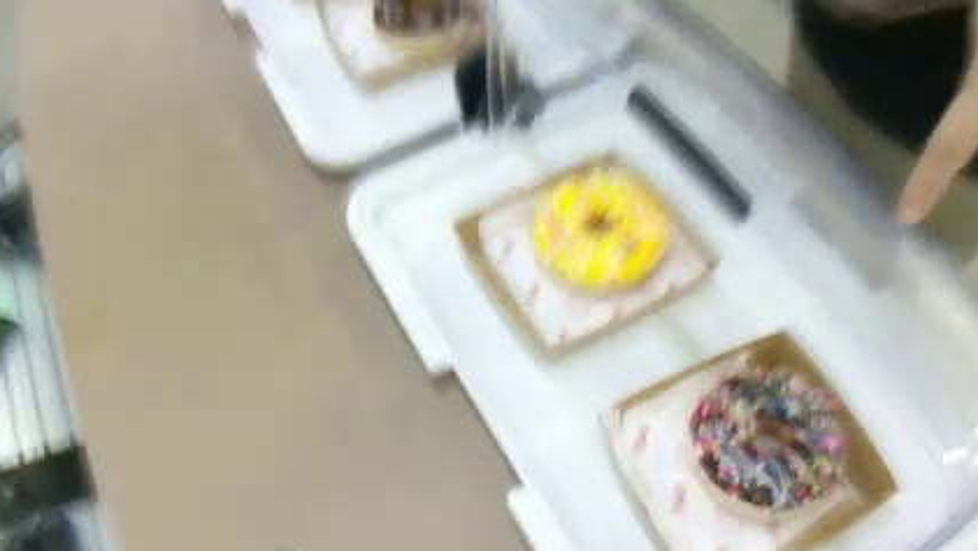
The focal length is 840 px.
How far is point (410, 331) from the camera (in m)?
0.548
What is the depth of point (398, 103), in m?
0.687
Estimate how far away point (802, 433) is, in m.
0.473
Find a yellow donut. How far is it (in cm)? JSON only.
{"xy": [598, 224], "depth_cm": 57.7}
